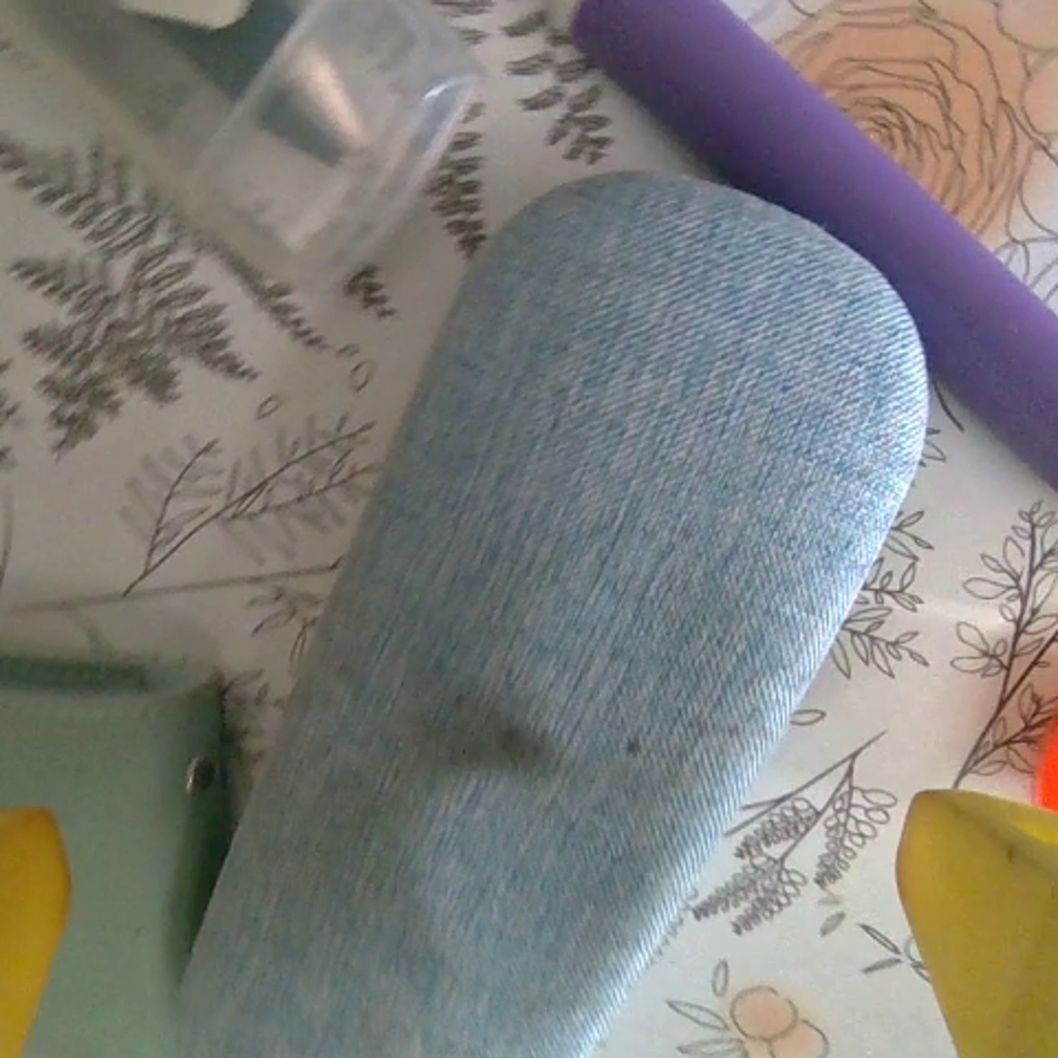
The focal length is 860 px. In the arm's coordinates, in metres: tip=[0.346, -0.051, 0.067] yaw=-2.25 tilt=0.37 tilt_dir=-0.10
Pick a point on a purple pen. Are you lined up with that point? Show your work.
Purple pen: at (876, 221)
Spot straight below the gripper: (502, 789)
Error right in the picture ≈ 0.045 m
Error up in the picture ≈ 0.070 m
Picture right, in the arm's axes = (cos(yaw), sin(yaw)) = (cos(-2.25), sin(-2.25)) = (-0.628, -0.778)
Picture up, in the arm's axes = (-sin(yaw), cos(yaw)) = (0.778, -0.628)
Move = error right × picture right + error up × picture up = 0.045 × (-0.628, -0.778) + 0.070 × (0.778, -0.628) = (0.026, -0.079) m
New position = tip + move = (0.346, -0.051) + (0.026, -0.079) = (0.372, -0.130) m
Length of the move = √(0.026² + (-0.079)²) = 0.083 m
Lined up (within 0.02 m)? 0.083 ≥ 0.02, so no
